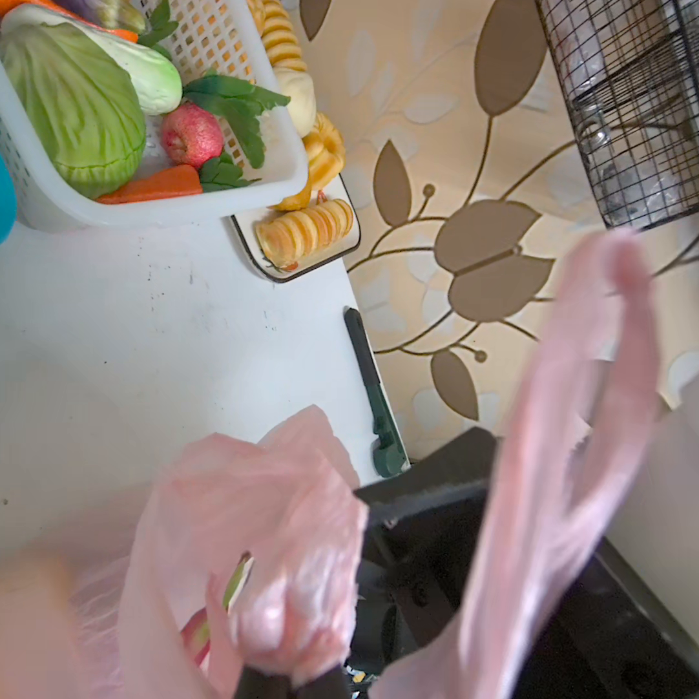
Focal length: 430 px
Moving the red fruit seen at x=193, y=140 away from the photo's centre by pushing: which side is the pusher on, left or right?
right
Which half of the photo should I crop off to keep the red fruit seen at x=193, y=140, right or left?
right
